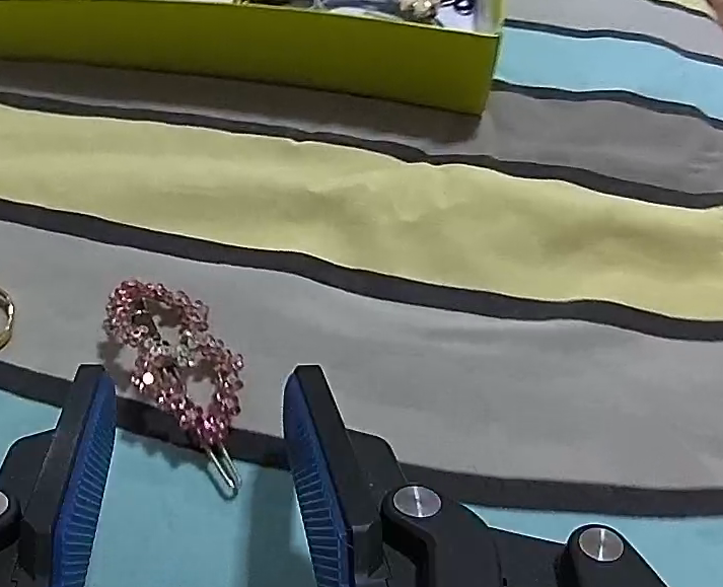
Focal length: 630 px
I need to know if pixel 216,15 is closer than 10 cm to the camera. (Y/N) N
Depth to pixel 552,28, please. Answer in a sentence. It's about 26 cm away.
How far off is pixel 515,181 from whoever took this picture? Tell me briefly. 19 cm, roughly.
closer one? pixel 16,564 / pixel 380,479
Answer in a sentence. Pixel 16,564 is closest.
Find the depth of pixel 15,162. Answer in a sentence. It's 18 cm away.
